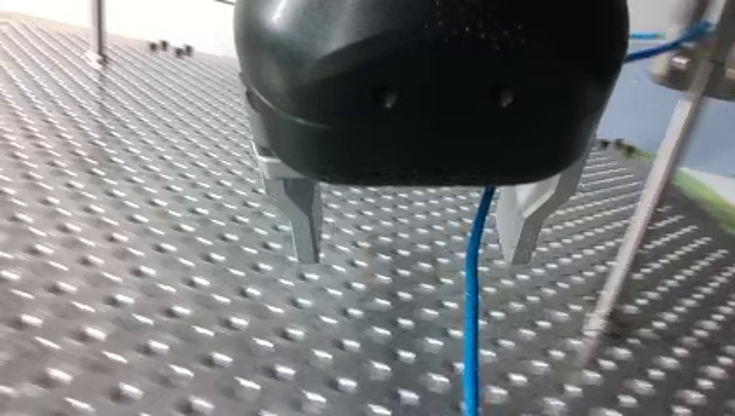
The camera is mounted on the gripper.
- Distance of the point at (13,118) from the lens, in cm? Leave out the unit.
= 31.8
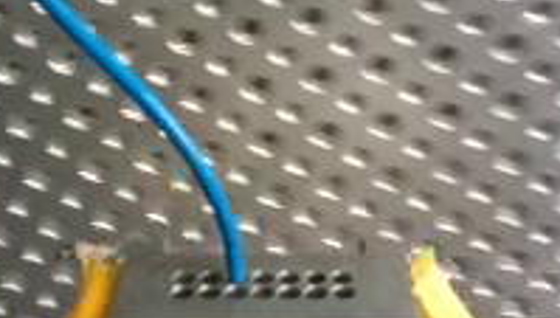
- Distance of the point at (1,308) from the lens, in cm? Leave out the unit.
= 32.0
